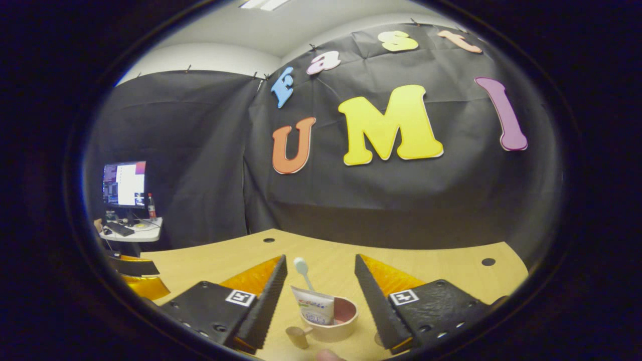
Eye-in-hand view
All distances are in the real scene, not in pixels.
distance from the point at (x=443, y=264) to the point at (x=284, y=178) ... 32.4 inches.
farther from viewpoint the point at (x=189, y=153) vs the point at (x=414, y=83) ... The point at (x=189, y=153).
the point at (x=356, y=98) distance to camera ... 22.8 inches.
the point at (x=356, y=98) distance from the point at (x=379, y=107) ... 5.0 inches.
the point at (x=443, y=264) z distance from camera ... 11.9 inches.
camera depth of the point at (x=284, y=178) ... 33.4 inches.
